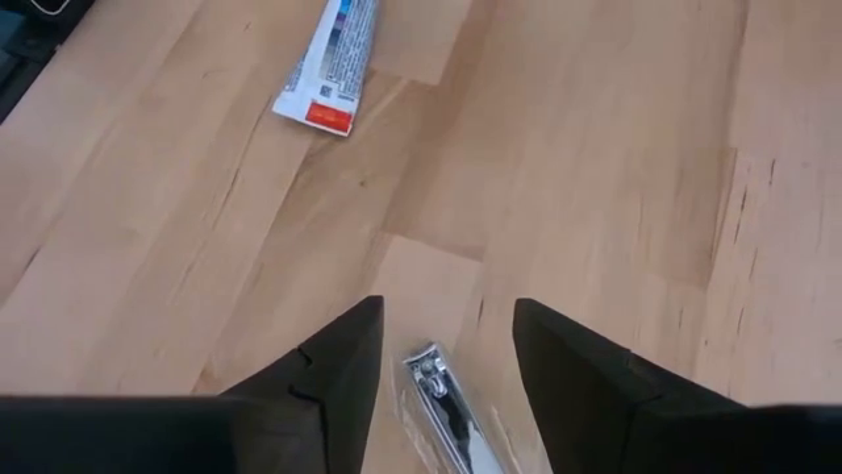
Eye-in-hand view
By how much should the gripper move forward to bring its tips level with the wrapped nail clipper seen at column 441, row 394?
1.1 inches

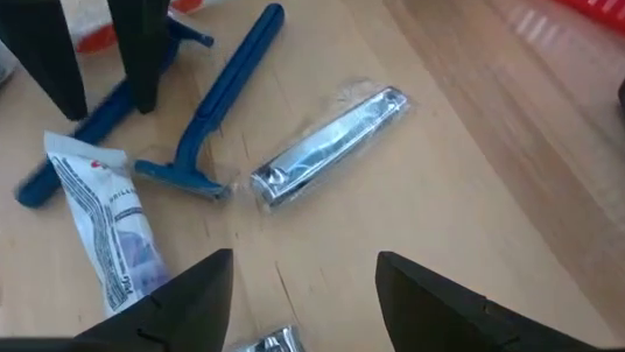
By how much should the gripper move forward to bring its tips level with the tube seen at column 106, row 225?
1.0 inches

